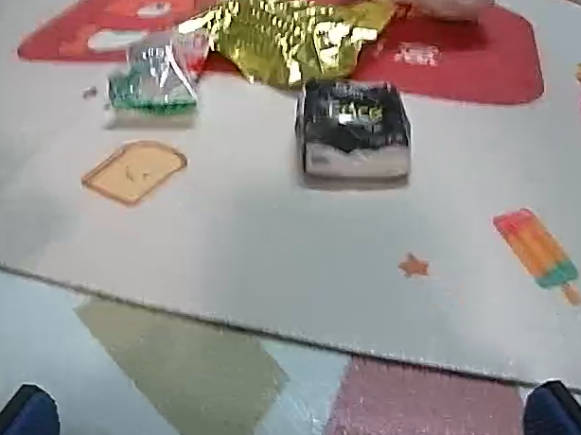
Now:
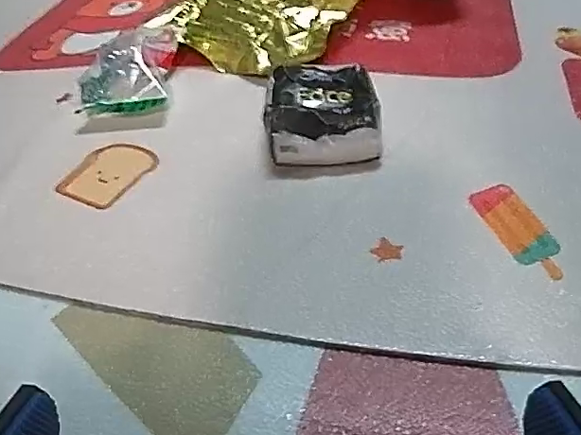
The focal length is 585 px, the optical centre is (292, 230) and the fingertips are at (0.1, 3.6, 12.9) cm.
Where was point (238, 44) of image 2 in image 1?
[270, 55]
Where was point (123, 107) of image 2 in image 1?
[153, 106]
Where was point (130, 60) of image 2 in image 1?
[161, 60]
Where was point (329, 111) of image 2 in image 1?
[361, 127]
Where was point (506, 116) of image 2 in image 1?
[529, 145]
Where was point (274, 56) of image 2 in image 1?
[305, 69]
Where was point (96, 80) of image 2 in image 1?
[125, 78]
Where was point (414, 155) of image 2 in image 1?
[441, 176]
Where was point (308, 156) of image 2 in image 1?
[338, 169]
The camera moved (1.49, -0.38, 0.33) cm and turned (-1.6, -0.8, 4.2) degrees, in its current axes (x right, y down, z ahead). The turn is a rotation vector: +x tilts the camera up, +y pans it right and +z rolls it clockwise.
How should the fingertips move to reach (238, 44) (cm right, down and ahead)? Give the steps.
In image 1: (270, 55)
Lens distortion: small
With the camera's turn undone = (270, 55) rotated by (1.6, 0.8, -4.2) degrees = (265, 39)
Disparity in x = 265 − 238 = 27 px
Pixels from centre = 265 − 292 = -27 px
Depth = (focal length × move right − pixels from centre × move ahead) / disparity = (585 × 1.49 − (-27) × 0.33) / 27 = (871.65 − (-8.91)) / 27 = 880.56 / 27 = 32.6 cm
Right of the camera ≈ -3.1 cm
Down from the camera ≈ -10.8 cm
From the fingertips = (right, down, depth) − fingertips = (-3.1, -10.8, 32.6) − (0.1, 3.6, 12.9) = (-3.2, -14.4, 19.7) cm
If I closed now, would that point be between the fingertips? no
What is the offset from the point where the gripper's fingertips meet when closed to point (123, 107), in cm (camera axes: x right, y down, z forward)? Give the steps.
In image 1: (153, 106)
Lens distortion: too large to triangulate
Depth ≈ 30.2 cm
Right of the camera ≈ -9.1 cm
Down from the camera ≈ -6.7 cm
From the fingertips = (right, down, depth) − fingertips = (-9.1, -6.7, 30.2) − (0.1, 3.6, 12.9) = (-9.2, -10.3, 17.3) cm
If I closed now, would that point be between the fingertips? no
